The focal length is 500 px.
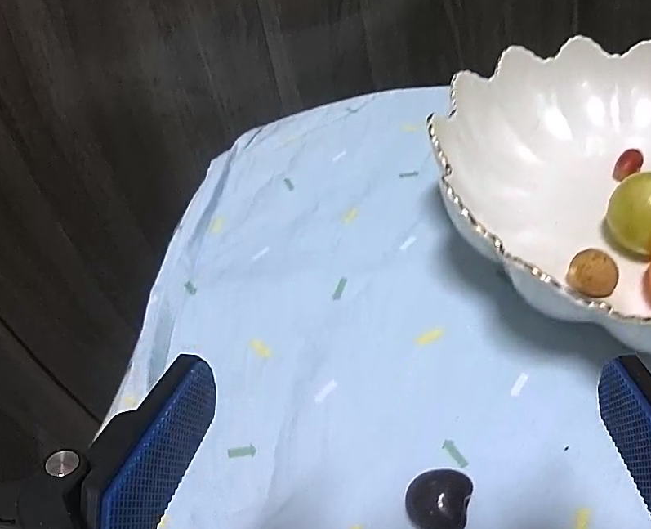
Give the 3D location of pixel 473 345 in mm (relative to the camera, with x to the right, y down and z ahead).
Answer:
(77, 44, 255)

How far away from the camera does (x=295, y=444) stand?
236 millimetres

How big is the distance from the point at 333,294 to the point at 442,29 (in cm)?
38.5

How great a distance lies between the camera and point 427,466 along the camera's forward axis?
215 mm

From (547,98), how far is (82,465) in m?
0.377

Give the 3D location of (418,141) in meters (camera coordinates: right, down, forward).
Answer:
(0.074, -0.099, 0.393)

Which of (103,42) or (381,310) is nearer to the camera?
(381,310)

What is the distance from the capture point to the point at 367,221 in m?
0.336

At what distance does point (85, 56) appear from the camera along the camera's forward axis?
0.389 m

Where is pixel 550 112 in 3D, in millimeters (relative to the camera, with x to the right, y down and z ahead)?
(170, -115, 343)

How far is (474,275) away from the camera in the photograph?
28.6 cm

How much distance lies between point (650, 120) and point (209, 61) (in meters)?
0.396

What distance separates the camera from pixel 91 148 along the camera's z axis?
0.443 meters

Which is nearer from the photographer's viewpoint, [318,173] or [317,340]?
[317,340]

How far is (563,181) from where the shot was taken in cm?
32.0

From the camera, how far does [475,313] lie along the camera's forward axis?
0.268m

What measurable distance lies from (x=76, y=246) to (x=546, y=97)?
0.479m

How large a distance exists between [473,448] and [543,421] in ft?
0.120

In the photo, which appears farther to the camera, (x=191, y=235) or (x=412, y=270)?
(x=191, y=235)

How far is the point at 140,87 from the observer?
16.93 inches

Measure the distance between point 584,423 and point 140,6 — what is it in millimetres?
454

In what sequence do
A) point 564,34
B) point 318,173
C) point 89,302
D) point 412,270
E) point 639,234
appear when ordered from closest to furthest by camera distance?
point 639,234
point 412,270
point 318,173
point 89,302
point 564,34

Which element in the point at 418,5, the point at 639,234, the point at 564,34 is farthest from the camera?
the point at 564,34
